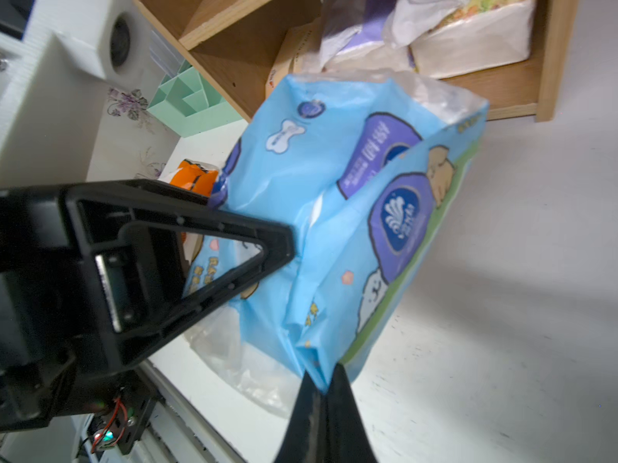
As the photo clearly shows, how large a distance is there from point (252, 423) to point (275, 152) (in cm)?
24.3

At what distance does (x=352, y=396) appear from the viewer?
0.07 meters

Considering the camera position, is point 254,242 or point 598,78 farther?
point 598,78

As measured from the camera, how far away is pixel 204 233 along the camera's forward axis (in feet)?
0.36

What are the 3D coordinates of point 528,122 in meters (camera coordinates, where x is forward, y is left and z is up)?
(0.218, -0.190, 0.088)

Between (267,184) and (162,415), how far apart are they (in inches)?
13.17

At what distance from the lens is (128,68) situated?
118 mm

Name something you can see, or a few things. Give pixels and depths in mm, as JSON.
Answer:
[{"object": "light blue tissue pack", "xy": [347, 191], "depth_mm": 102}]

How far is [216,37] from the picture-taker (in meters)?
0.30

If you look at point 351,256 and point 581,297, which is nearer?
point 351,256

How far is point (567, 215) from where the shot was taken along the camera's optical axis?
0.18 metres

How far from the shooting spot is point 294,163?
0.12 m

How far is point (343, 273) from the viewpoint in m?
0.09

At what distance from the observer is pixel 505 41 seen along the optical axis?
0.694ft

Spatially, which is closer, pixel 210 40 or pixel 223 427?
pixel 223 427

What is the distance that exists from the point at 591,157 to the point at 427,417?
0.698 ft

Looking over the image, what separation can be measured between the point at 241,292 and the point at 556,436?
193 mm

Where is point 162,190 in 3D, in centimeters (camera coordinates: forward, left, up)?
(13.9, 7.7, 2.0)
